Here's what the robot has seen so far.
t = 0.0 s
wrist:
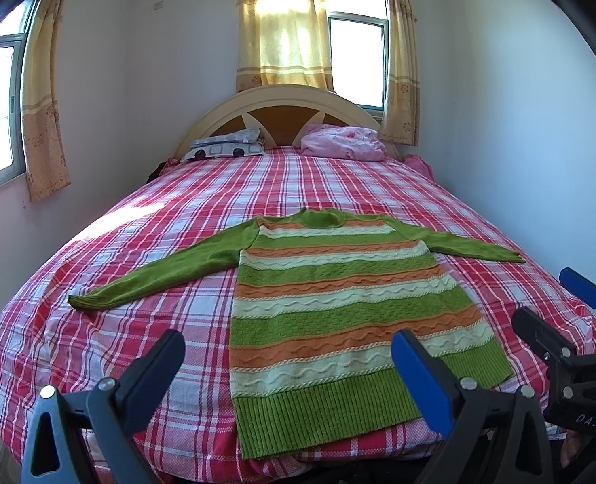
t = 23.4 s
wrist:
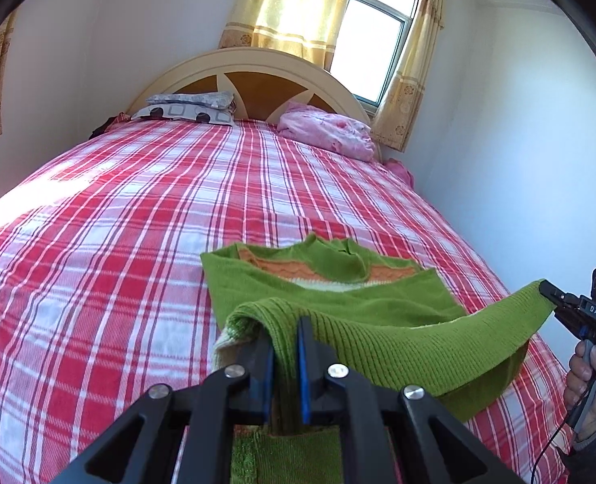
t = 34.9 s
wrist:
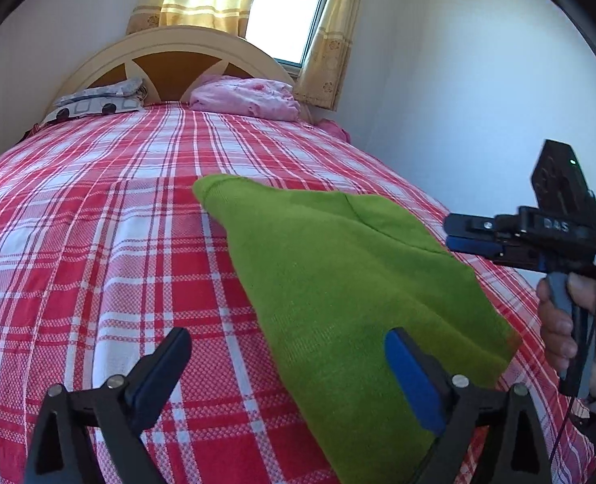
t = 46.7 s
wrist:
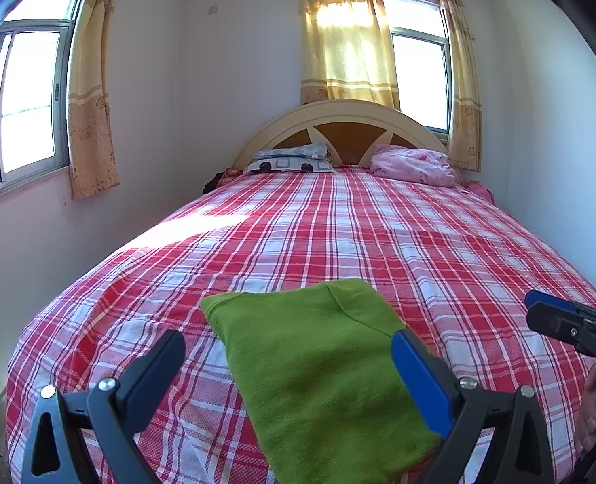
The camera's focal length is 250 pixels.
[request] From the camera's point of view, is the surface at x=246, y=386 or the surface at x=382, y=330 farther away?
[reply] The surface at x=382, y=330.
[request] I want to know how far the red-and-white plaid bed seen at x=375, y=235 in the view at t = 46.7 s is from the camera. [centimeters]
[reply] 62.1 cm.
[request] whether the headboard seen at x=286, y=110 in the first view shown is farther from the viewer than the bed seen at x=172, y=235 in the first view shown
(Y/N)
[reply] Y.
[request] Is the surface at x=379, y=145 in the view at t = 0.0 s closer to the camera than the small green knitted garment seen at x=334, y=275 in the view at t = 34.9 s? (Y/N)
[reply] N.
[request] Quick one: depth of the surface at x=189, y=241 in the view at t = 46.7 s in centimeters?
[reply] 60.4 cm.
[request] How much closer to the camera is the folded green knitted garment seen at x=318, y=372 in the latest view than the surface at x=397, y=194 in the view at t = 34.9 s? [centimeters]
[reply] 32.0 cm.
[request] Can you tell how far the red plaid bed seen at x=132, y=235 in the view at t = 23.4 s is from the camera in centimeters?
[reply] 32.2 cm.
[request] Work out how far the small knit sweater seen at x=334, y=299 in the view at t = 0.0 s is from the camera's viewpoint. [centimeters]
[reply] 37.9 cm.
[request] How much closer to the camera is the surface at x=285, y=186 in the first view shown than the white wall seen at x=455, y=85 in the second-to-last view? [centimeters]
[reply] 22.1 cm.
